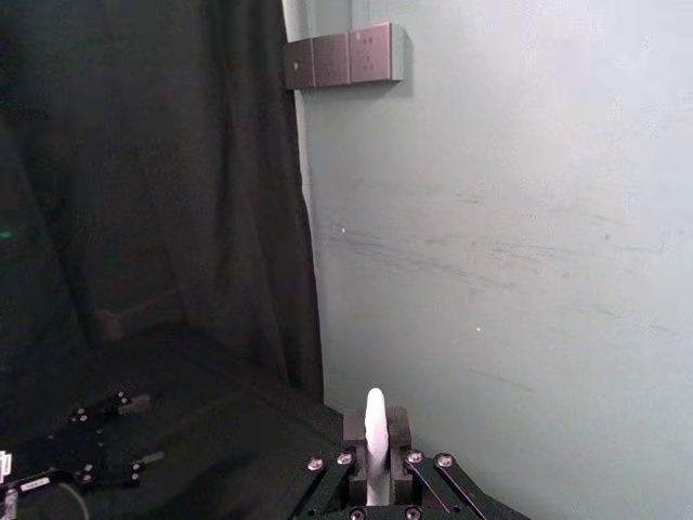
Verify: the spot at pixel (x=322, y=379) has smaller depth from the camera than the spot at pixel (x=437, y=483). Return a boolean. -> False
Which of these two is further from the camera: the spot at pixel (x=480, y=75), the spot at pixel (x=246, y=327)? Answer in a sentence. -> Of the spot at pixel (x=480, y=75) and the spot at pixel (x=246, y=327), the more distant from the viewpoint is the spot at pixel (x=246, y=327).
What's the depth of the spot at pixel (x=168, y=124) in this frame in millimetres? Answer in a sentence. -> The depth at the spot at pixel (x=168, y=124) is 824 mm.
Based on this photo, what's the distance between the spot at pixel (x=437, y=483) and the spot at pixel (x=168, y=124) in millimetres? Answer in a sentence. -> The vector from the spot at pixel (x=437, y=483) to the spot at pixel (x=168, y=124) has a length of 859 mm.
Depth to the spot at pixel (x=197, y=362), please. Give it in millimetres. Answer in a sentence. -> The camera is separated from the spot at pixel (x=197, y=362) by 796 mm.
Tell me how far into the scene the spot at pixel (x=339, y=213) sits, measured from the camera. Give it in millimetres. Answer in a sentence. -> The spot at pixel (x=339, y=213) appears at a camera distance of 940 mm.
